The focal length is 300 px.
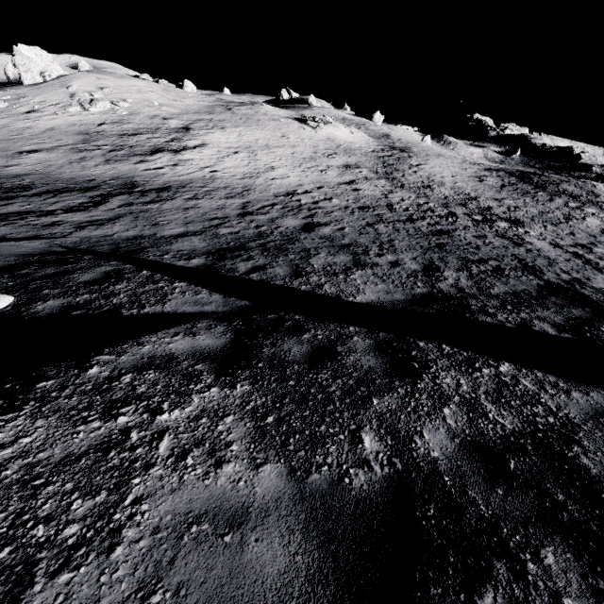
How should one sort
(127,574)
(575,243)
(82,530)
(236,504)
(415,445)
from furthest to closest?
(575,243)
(415,445)
(236,504)
(82,530)
(127,574)

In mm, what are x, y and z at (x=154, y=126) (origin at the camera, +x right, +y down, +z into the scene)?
(-12975, -15380, 26531)

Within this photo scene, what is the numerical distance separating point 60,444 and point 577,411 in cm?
489

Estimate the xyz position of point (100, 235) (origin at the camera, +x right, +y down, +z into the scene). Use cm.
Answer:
(-657, -217, 985)

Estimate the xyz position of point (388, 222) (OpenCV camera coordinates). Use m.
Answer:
(4.15, -3.83, 14.51)

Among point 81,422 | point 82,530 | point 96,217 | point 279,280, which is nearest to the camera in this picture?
point 82,530

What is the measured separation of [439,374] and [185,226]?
34.4 feet

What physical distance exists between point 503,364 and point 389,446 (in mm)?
2636

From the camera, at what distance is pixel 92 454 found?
2.06 meters

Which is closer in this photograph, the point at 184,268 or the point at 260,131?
the point at 184,268

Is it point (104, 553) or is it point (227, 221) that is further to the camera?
point (227, 221)

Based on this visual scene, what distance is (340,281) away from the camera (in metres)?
7.27

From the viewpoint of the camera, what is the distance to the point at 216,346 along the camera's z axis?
3975mm

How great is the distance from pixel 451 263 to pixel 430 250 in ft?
4.50

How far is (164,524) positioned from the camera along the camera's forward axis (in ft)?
5.61

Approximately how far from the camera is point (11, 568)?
4.58 feet

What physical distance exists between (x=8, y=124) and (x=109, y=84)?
1285cm

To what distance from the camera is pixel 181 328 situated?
170 inches

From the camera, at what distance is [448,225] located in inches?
609

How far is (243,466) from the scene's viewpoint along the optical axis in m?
2.19

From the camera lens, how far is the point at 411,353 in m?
4.19

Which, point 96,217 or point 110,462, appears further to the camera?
point 96,217

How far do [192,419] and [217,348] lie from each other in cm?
142
